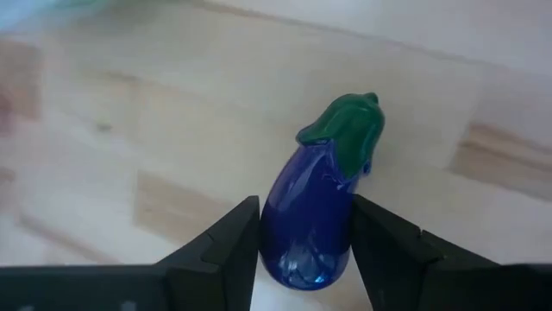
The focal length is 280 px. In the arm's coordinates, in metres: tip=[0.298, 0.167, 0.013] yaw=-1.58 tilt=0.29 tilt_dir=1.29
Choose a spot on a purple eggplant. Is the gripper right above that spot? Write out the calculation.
Purple eggplant: at (315, 203)
Going straight down, the gripper lands at: (303, 205)
Gap right in the picture ≈ 0.007 m
Gap up in the picture ≈ 0.009 m
Picture right, in the arm's axes = (cos(yaw), sin(yaw)) = (cos(-1.58), sin(-1.58)) = (-0.009, -1.000)
Picture up, in the arm's axes = (-sin(yaw), cos(yaw)) = (1.000, -0.009)
Move = gap right × picture right + gap up × picture up = 0.007 × (-0.009, -1.000) + 0.009 × (1.000, -0.009) = (0.009, -0.007) m
Target = tip + move = (0.298, 0.167) + (0.009, -0.007) = (0.307, 0.160) m
Length of the move = √(0.009² + (-0.007)²) = 0.011 m
Lined up (within 0.02 m)? 0.011 < 0.02, so yes
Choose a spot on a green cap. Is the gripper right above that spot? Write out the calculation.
Green cap: at (346, 130)
Going straight down, the gripper lands at: (303, 205)
Gap right in the picture ≈ 0.015 m
Gap up in the picture ≈ 0.032 m
Picture right, in the arm's axes = (cos(yaw), sin(yaw)) = (cos(-1.58), sin(-1.58)) = (-0.009, -1.000)
Picture up, in the arm's axes = (-sin(yaw), cos(yaw)) = (1.000, -0.009)
Move = gap right × picture right + gap up × picture up = 0.015 × (-0.009, -1.000) + 0.032 × (1.000, -0.009) = (0.032, -0.015) m
Target = tip + move = (0.298, 0.167) + (0.032, -0.015) = (0.330, 0.152) m
Length of the move = √(0.032² + (-0.015)²) = 0.035 m
Lined up (within 0.02 m)? 0.035 ≥ 0.02, so no
